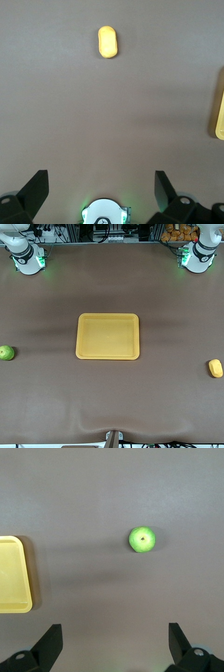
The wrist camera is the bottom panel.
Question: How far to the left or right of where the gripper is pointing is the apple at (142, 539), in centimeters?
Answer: The TCP must translate sideways to align with the apple at (142, 539), by 5.4 centimeters to the right.

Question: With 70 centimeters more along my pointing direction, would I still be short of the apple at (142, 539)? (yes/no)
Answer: no

